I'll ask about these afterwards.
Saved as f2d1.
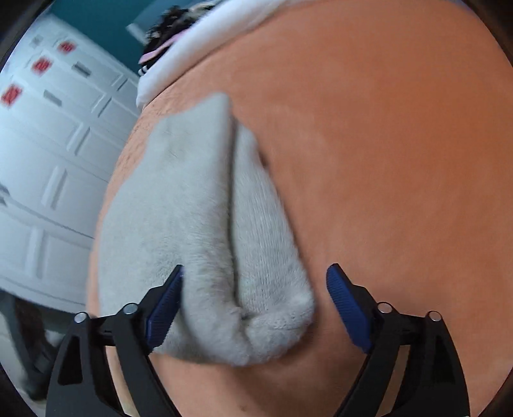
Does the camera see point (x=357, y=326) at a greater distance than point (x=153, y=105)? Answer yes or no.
no
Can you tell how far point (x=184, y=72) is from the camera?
603 millimeters
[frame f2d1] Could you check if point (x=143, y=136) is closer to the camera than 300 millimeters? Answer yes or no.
no
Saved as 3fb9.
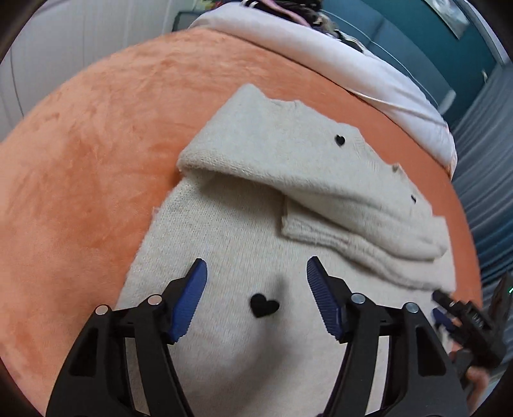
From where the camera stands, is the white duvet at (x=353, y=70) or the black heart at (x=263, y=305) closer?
the black heart
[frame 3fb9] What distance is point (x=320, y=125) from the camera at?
263 millimeters
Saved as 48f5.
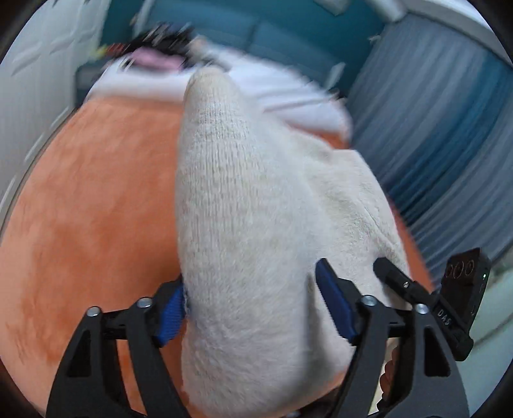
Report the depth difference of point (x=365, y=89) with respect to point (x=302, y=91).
510 millimeters
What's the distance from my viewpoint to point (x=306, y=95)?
1176 millimeters
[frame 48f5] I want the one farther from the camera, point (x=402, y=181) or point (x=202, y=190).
point (x=402, y=181)
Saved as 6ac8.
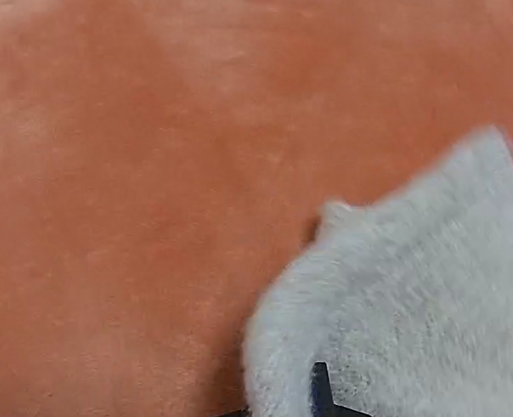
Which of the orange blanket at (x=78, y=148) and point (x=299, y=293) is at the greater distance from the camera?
the orange blanket at (x=78, y=148)
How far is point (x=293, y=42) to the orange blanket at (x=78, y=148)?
112 millimeters
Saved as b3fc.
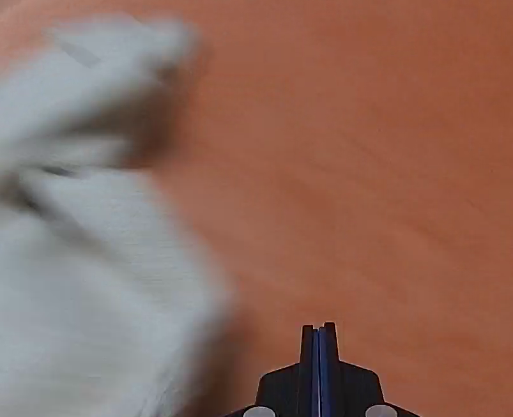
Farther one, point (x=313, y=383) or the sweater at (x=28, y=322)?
the sweater at (x=28, y=322)
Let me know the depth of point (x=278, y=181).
235 millimeters
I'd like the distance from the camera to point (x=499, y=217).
201 millimeters
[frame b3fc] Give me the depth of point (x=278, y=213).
223 millimeters
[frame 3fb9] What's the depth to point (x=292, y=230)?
155 millimeters
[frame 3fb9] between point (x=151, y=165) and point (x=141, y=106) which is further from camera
point (x=141, y=106)
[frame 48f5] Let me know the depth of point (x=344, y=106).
1999 millimeters
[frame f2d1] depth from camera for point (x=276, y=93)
195 millimeters
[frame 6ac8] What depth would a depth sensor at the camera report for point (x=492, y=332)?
131 millimeters
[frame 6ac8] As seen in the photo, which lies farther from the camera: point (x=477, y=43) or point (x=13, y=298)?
point (x=477, y=43)
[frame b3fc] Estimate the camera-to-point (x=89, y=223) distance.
227 millimeters
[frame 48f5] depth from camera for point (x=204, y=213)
103 millimeters
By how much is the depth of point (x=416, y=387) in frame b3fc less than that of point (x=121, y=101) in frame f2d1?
1035 millimeters
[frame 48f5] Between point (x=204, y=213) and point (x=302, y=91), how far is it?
1387 millimeters
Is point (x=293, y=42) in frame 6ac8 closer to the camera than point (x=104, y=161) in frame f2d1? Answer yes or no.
yes
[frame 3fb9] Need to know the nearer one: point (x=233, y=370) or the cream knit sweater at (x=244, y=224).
point (x=233, y=370)
